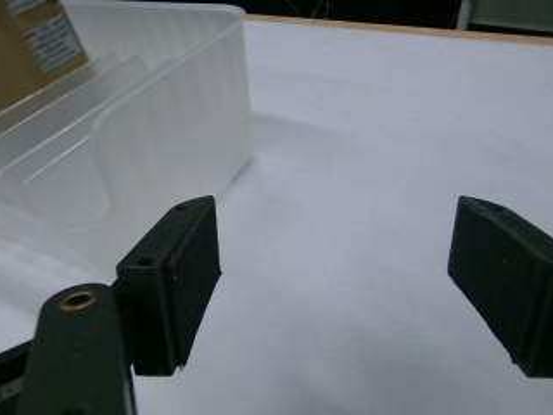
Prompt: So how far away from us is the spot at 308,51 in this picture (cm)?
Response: 37.9 centimetres

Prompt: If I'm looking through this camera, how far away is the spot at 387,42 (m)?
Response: 0.371 metres

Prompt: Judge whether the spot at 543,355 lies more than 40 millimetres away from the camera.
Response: yes

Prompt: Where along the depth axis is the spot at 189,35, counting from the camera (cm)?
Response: 23.5 centimetres

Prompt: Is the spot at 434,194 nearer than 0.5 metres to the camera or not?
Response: yes

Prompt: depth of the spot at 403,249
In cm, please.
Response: 18.9 centimetres

